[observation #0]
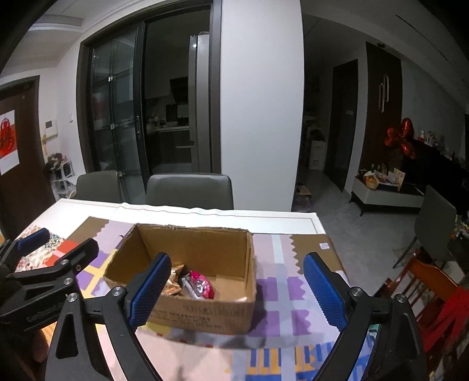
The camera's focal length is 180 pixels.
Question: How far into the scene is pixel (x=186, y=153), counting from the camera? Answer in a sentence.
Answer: I'd estimate 328 cm.

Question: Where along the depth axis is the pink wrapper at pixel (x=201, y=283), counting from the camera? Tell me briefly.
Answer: Depth: 33 cm.

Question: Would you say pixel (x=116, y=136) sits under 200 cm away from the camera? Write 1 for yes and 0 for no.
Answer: 1

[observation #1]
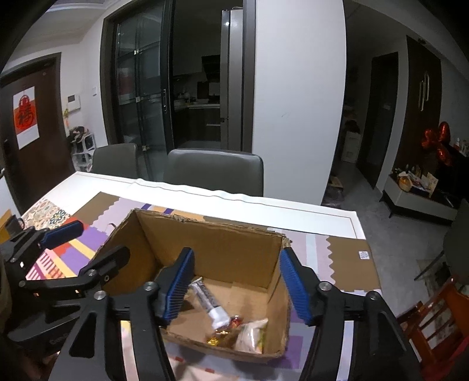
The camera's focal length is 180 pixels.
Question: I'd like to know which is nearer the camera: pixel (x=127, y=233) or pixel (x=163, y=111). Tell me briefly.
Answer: Looks like pixel (x=127, y=233).

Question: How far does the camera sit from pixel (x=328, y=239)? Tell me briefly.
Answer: About 41 cm from the camera.

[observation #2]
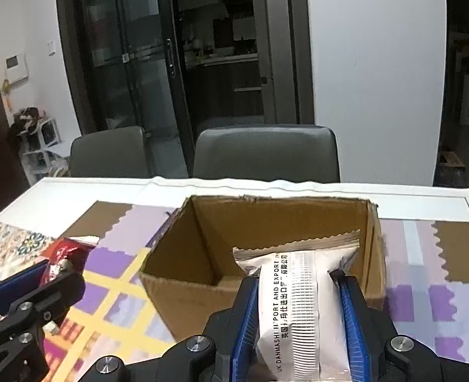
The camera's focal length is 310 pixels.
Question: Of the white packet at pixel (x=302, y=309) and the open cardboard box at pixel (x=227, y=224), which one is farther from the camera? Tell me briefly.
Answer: The open cardboard box, I'd say.

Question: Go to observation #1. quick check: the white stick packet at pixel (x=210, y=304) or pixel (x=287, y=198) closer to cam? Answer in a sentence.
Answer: That's the white stick packet at pixel (x=210, y=304).

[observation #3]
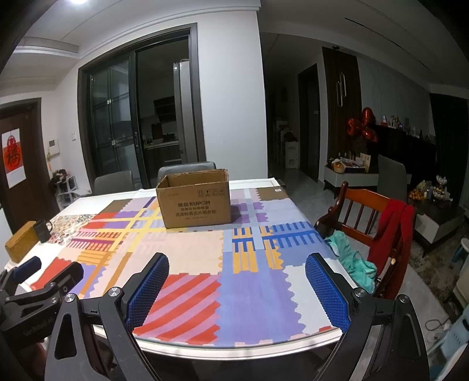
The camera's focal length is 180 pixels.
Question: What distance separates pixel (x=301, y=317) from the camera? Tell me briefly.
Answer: Depth: 27 cm.

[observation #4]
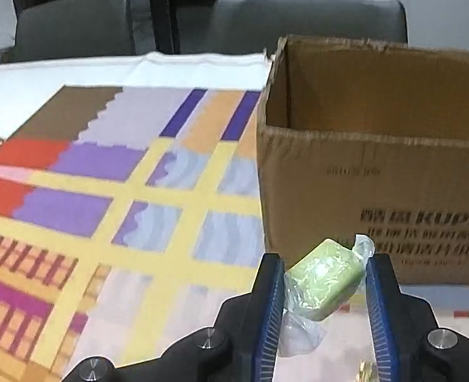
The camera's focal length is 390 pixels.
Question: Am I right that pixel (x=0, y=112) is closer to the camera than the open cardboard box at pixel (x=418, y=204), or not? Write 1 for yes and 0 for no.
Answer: 0

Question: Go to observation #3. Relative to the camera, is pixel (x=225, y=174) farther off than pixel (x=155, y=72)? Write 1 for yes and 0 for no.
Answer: 0

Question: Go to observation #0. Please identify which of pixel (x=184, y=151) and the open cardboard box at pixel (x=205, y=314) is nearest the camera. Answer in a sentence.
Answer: It looks like the open cardboard box at pixel (x=205, y=314) is nearer.

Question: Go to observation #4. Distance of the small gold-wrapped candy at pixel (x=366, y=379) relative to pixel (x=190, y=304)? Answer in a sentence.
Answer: I get 15 cm.

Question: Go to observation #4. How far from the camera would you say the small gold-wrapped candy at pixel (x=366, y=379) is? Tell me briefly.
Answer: About 24 cm.

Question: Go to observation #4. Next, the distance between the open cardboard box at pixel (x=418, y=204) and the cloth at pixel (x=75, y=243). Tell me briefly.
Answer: About 32 cm, straight-line.

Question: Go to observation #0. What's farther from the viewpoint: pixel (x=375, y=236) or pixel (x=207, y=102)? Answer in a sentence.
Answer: My answer is pixel (x=375, y=236).

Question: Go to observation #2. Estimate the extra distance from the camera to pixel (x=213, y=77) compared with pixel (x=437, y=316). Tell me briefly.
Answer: 314 cm, approximately.

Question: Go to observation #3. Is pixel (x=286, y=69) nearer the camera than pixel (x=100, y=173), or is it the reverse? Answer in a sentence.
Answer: It's pixel (x=100, y=173).

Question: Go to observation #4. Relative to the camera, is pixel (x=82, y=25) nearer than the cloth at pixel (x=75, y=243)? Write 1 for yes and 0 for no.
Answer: 0

